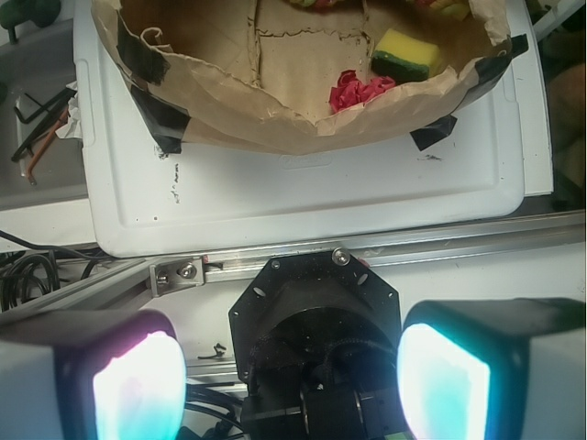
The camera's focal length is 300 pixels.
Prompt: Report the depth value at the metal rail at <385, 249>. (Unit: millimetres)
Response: Roughly 267 millimetres

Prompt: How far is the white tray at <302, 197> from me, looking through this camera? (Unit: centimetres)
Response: Roughly 27.3 centimetres

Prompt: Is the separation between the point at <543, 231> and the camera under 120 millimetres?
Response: No

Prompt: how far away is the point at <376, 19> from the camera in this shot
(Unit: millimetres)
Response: Roughly 249 millimetres

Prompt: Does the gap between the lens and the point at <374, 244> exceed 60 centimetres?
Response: No

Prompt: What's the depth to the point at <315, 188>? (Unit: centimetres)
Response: Roughly 27.1 centimetres

